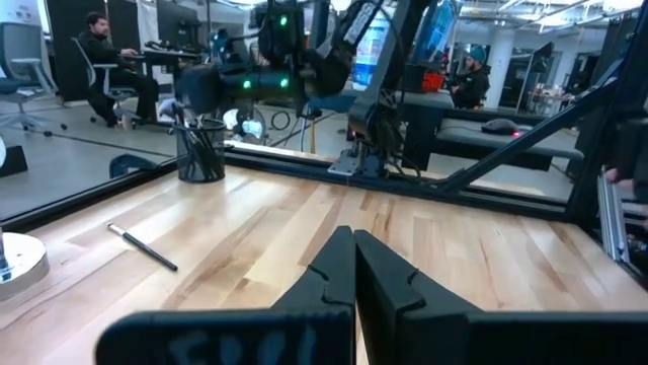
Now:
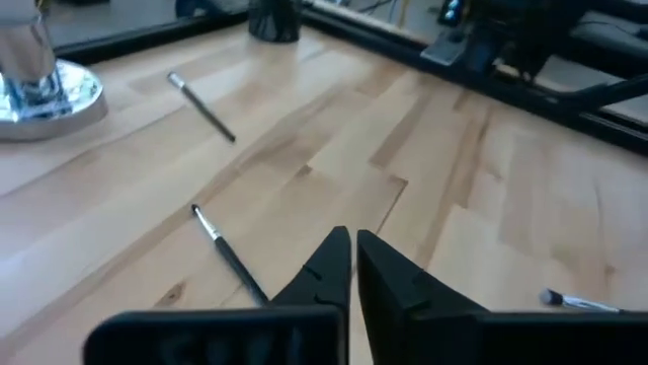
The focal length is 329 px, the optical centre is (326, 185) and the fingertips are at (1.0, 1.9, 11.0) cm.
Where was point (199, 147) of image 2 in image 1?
[144, 282]
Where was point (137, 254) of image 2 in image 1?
out of view
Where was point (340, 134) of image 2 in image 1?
[271, 246]
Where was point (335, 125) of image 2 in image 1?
[265, 240]
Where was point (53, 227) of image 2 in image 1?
out of view
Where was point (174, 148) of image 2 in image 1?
[120, 288]
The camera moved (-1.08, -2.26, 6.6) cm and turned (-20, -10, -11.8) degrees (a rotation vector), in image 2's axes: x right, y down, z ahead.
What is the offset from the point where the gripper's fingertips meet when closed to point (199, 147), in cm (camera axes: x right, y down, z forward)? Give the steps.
Match in image 1: (144, 282)
Lens distortion: small, but the parallax is too slight for a reliable depth
Depth ≈ 30.0 cm
Right of the camera = (x − centre x) × depth ÷ focal length = (199 − 326) × 30.0 ÷ 329 = -11.6 cm
Down from the camera = (y − centre y) × depth ÷ focal length = (147 − 185) × 30.0 ÷ 329 = -3.5 cm
Offset = (right, down, depth) − fingertips = (-11.6, -3.5, 30.0) − (1.0, 1.9, 11.0) = (-12.6, -5.4, 19.0) cm
Between the fingers? no
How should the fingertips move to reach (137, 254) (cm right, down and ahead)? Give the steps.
Match in image 1: out of view, so can't triangulate
Depth ≈ 21.6 cm
Right of the camera ≈ -12.6 cm
Down from the camera ≈ 4.6 cm
Offset = (right, down, depth) − fingertips = (-12.6, 4.6, 21.6) − (1.0, 1.9, 11.0) = (-13.6, 2.7, 10.6) cm
Between the fingers? no
